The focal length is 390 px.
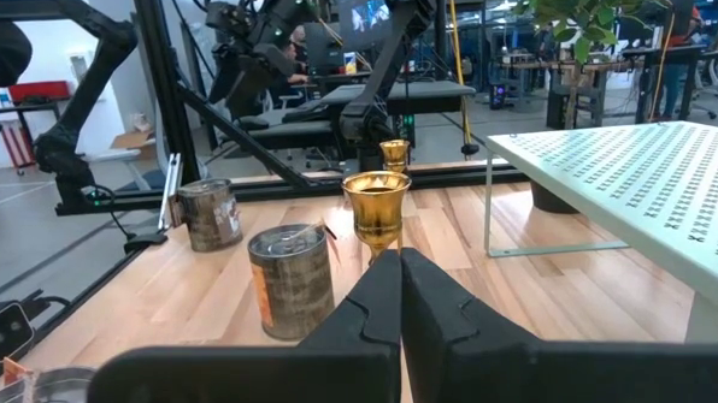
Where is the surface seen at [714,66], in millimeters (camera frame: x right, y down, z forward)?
(3441, -1304, 3708)

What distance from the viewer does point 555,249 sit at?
0.49 metres

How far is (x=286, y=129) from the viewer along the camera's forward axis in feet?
3.86

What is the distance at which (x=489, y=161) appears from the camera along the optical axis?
0.45m

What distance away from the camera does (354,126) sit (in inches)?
28.41

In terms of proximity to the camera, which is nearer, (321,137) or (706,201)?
(706,201)

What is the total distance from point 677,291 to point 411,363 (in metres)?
0.44

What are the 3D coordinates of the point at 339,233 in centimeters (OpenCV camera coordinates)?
(-3.0, 4.9, 59.2)

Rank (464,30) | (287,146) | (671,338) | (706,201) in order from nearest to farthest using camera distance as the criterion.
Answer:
(706,201) < (671,338) < (287,146) < (464,30)

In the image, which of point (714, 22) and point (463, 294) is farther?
point (714, 22)

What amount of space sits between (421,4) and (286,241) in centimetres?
57.8

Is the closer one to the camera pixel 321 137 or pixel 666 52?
pixel 321 137

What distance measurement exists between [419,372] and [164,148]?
0.80 m

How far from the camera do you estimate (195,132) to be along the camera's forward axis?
811 mm

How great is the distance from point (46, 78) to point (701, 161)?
18.404 ft

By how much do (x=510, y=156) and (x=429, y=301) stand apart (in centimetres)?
34.3

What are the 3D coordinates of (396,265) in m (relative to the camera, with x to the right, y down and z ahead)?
(0.009, 0.015, 0.092)

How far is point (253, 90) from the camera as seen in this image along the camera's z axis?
0.56 metres

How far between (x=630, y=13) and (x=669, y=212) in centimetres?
42.1

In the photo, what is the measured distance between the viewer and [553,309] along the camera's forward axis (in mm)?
384

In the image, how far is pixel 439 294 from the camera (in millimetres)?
77

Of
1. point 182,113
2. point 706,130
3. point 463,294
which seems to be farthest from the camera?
point 182,113

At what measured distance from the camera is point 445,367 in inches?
2.54
